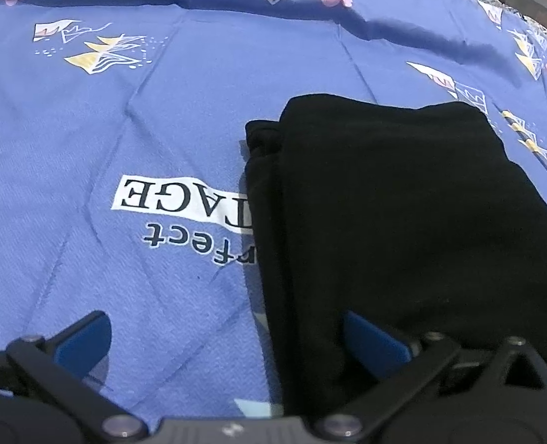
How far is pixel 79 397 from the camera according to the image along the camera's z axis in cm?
6.1

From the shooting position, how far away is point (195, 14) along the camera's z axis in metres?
0.504

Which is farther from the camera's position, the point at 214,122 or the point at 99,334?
the point at 214,122

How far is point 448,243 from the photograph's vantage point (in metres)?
0.161

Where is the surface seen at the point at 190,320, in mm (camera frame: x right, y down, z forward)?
(-41, 49, 177)

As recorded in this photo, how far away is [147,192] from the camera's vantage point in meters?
0.234

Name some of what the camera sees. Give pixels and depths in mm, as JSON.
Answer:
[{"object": "black pants", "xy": [398, 204], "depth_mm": 175}, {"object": "blue bedsheet", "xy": [123, 124], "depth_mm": 276}]

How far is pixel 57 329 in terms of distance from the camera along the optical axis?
0.502ft

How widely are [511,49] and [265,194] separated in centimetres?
76.6

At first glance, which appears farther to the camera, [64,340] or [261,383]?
[261,383]

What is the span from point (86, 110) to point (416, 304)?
290mm

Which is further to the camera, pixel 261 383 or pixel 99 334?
pixel 261 383

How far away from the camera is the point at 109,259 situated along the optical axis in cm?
19.0

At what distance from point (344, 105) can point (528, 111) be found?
1.740ft

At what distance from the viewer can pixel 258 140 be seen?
263 millimetres

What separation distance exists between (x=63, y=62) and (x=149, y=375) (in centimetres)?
35.2

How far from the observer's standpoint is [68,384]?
0.213 ft

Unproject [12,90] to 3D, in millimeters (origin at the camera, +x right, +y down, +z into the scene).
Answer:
(-255, -135, 286)
